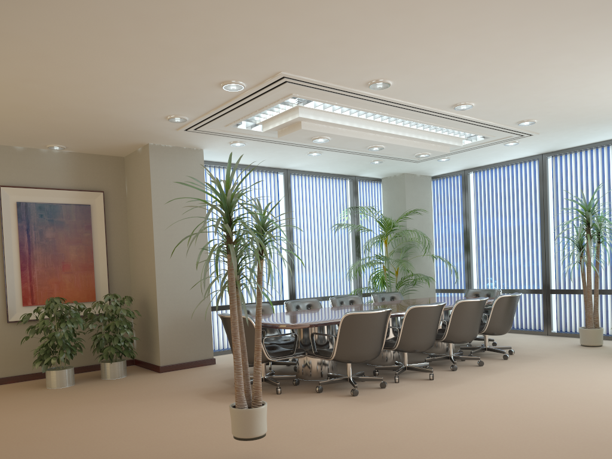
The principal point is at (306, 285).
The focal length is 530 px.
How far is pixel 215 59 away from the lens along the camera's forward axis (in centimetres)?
432

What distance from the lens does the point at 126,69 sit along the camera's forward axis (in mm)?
4431

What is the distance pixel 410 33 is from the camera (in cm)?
399

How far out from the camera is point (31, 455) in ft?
12.8

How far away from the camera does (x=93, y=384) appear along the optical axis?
645 centimetres

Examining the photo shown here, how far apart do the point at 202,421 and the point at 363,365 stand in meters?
2.84

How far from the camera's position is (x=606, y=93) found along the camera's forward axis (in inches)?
223

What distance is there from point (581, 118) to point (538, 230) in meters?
2.66

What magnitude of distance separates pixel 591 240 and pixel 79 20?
22.7 feet

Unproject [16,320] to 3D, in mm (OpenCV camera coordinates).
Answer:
(-3707, 441, 6747)

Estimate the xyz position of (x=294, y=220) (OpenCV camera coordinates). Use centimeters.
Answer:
(-21, -115, 935)

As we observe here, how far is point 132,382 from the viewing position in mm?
6451

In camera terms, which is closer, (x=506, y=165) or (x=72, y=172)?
(x=72, y=172)

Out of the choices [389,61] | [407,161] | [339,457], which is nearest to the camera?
[339,457]

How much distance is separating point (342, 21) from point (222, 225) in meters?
1.71

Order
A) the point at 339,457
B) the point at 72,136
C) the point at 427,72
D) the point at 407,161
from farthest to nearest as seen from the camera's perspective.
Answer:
the point at 407,161 > the point at 72,136 > the point at 427,72 > the point at 339,457

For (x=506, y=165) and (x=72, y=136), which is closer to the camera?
(x=72, y=136)

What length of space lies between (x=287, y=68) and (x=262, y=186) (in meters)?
4.45

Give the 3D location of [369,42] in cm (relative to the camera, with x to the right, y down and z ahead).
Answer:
(50, -190, 412)

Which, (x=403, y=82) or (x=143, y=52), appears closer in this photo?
(x=143, y=52)

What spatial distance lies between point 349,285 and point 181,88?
19.5 ft

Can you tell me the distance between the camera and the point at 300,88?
5060 millimetres

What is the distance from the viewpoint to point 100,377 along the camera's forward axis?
22.6 feet
